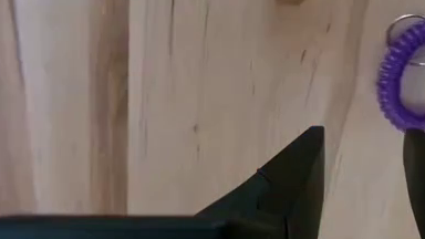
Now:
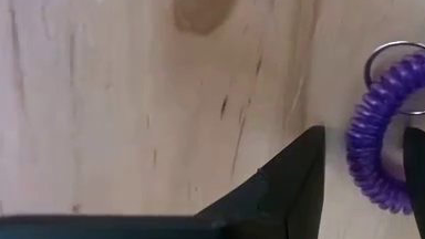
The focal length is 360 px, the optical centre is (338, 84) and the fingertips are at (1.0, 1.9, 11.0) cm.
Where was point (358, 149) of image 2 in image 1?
[384, 92]
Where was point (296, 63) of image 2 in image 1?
[353, 25]
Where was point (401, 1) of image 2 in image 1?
out of view
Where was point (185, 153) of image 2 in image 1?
[275, 89]
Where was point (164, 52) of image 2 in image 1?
[267, 20]
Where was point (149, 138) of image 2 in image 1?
[252, 80]
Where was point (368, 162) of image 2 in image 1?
[390, 99]
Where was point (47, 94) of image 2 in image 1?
[187, 52]
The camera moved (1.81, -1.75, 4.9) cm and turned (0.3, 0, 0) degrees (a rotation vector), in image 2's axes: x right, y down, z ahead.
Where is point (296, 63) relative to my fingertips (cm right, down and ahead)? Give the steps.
Same point in image 1: (353, 25)
Lens distortion: small
With the camera's turn undone = (353, 25) rotated by (-0.3, 0, 0) degrees = (353, 27)
Shift in x = 353 − 296 = 57 px
Pixels from centre = 353 − 338 = 15 px
Depth = (focal length × move right − pixels from centre × move ahead) ÷ shift = (360 × 1.81 − 15 × 4.9) ÷ 57 = (651.6 − 73.5) ÷ 57 = 578.1 ÷ 57 = 10.1 cm
Right of the camera = (x − centre x) × depth ÷ focal length = (296 − 338) × 10.1 ÷ 360 = -1.2 cm
Down from the camera = (y − centre y) × depth ÷ focal length = (63 − 84) × 10.1 ÷ 360 = -0.6 cm
Offset = (right, down, depth) − fingertips = (-1.2, -0.6, 10.1) − (1.0, 1.9, 11.0) = (-2.2, -2.5, -0.9) cm
Is that point where the fingertips would close? no
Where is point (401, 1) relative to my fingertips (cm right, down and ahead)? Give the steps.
Same point in image 1: out of view, so can't triangulate
Depth ≈ 9.5 cm
Right of the camera = (x − centre x) × depth ÷ focal length = (401 − 338) × 9.5 ÷ 360 = 1.7 cm
Down from the camera = (y − centre y) × depth ÷ focal length = (1 − 84) × 9.5 ÷ 360 = -2.2 cm
Offset = (right, down, depth) − fingertips = (1.7, -2.2, 9.5) − (1.0, 1.9, 11.0) = (0.7, -4.1, -1.5) cm
Is that point where the fingertips would close? no
